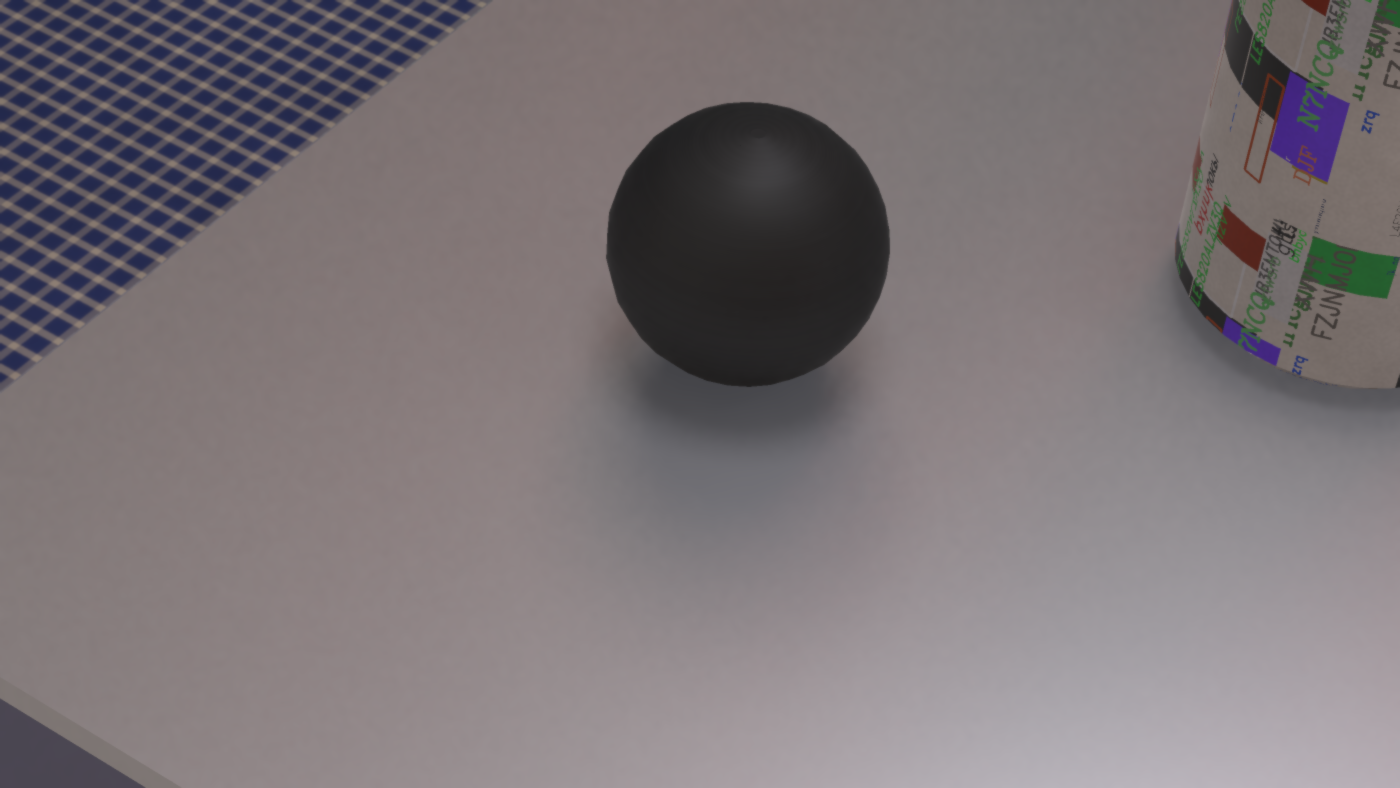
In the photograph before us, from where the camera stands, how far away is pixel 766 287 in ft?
1.47

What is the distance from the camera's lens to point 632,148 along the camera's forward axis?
0.52 m

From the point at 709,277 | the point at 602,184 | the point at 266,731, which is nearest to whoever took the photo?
the point at 266,731

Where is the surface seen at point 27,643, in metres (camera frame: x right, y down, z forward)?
(-0.103, 0.038, 0.429)

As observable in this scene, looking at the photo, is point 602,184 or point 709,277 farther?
point 602,184

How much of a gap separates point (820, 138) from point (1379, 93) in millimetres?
89

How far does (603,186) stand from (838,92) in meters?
0.06

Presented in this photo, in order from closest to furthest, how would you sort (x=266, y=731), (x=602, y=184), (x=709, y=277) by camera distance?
1. (x=266, y=731)
2. (x=709, y=277)
3. (x=602, y=184)

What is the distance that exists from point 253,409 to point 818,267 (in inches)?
3.89

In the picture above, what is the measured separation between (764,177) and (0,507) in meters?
0.13

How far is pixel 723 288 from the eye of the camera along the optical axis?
448 mm

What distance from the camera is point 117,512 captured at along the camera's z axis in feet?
1.48

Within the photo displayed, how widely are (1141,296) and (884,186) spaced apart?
53mm

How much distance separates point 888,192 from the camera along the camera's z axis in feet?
1.70

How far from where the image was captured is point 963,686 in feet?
1.43

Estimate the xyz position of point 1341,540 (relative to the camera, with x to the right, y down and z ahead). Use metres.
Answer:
(0.106, 0.024, 0.462)

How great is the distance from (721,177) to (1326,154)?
9.8 centimetres

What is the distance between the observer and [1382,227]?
1.494 feet

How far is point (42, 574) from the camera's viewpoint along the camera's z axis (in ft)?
1.44

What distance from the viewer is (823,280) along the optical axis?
1.477 feet

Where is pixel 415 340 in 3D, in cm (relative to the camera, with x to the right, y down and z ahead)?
(-4.9, -0.9, 48.3)
